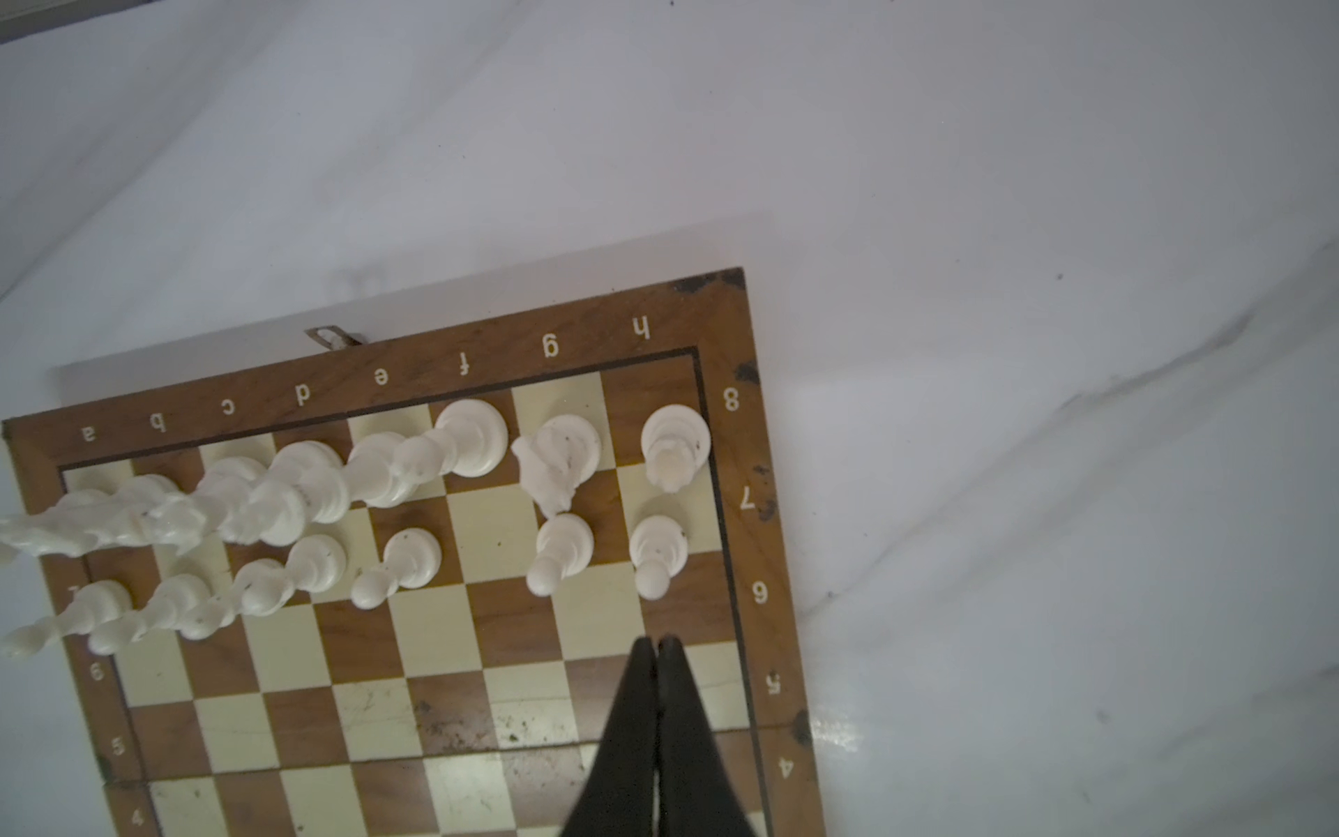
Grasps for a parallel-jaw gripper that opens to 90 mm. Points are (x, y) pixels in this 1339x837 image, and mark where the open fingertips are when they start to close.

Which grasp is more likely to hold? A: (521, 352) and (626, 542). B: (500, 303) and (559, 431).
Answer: A

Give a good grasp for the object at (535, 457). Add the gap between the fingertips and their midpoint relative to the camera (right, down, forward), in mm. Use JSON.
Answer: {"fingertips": [[518, 474], [622, 426]], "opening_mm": 31, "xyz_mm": [-22, 13, 122]}

